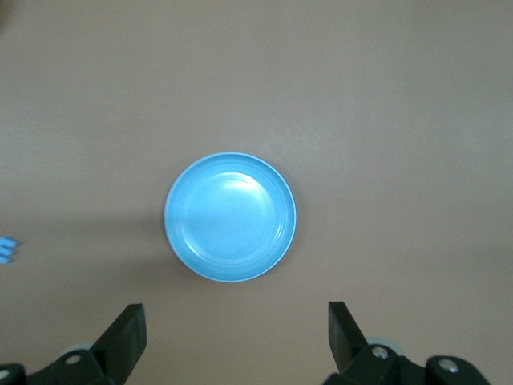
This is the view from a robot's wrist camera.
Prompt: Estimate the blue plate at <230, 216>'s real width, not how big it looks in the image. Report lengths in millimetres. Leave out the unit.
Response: 200

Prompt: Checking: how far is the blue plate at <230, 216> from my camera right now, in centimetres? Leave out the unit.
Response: 49.3

